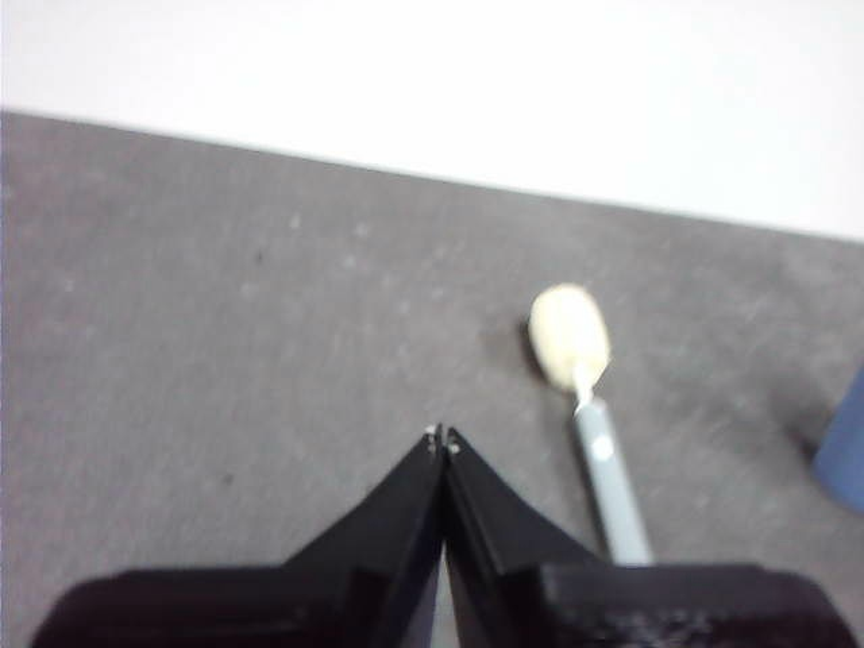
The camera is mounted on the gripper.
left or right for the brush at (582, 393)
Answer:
right
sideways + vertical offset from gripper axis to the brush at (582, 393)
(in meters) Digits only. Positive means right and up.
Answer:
(0.095, -0.119)
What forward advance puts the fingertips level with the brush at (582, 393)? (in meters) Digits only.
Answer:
0.271
